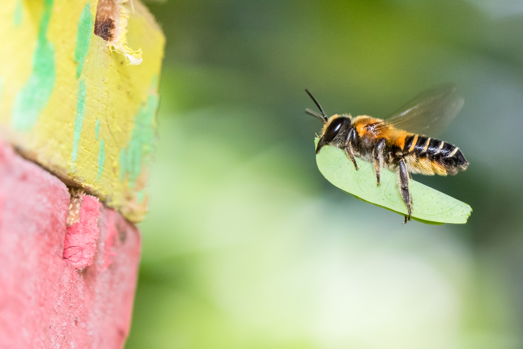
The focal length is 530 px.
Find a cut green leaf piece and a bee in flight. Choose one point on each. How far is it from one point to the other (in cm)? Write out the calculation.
Cut green leaf piece: at (389, 190), depth ~ 4.0 cm
Bee in flight: at (400, 138), depth ~ 4.9 cm
Offset in the image plane ~ 0.6 cm
Depth offset = 4.9 - 4.0 = 0.9 cm
Total distance = sqrt(offset in the image plane**2 + depth offset**2) = sqrt(0.6**2 + 0.9**2) = 1.1 cm
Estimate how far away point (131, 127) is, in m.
0.042
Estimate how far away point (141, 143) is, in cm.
4.3
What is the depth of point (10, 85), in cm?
2.9
